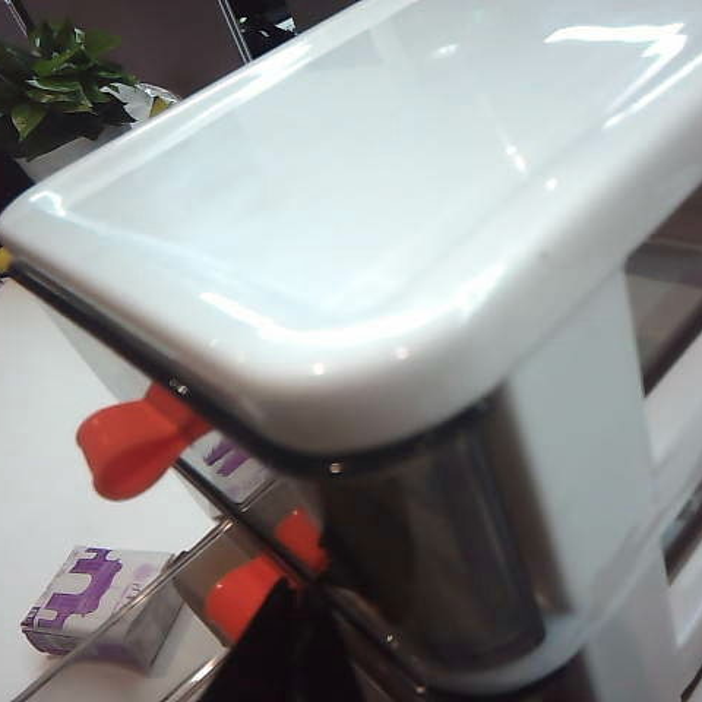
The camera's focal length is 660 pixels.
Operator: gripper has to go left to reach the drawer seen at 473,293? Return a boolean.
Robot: false
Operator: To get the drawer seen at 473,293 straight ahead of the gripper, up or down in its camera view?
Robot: up
